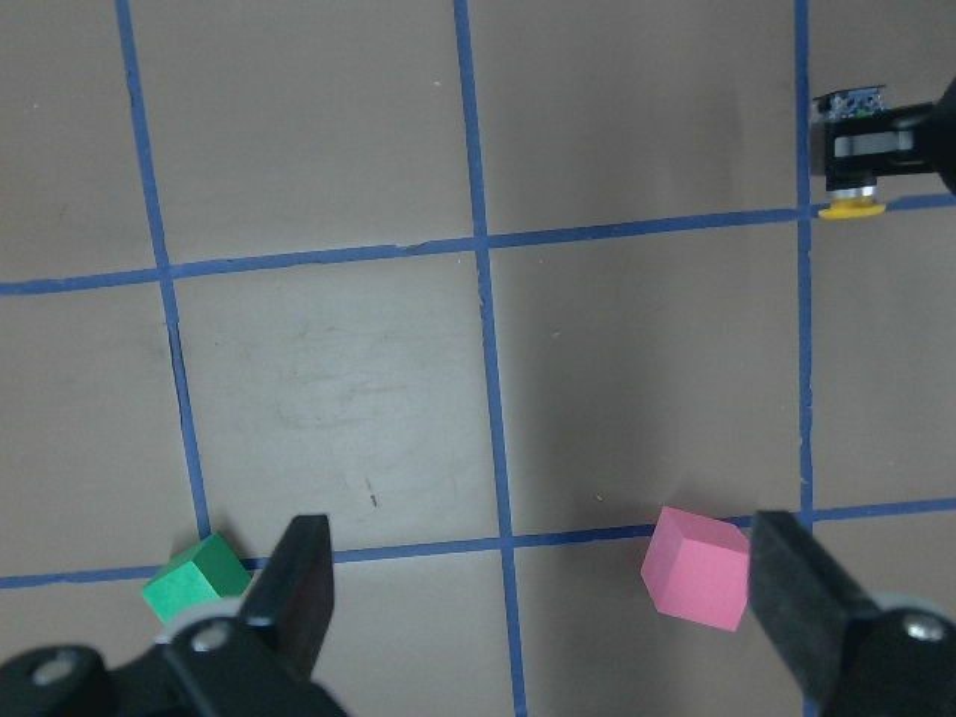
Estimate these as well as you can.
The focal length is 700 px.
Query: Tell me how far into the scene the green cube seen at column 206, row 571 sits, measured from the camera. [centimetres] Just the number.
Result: 51.9
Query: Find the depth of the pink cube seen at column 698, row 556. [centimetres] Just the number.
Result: 49.1
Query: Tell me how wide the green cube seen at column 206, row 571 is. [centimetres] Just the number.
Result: 4.1
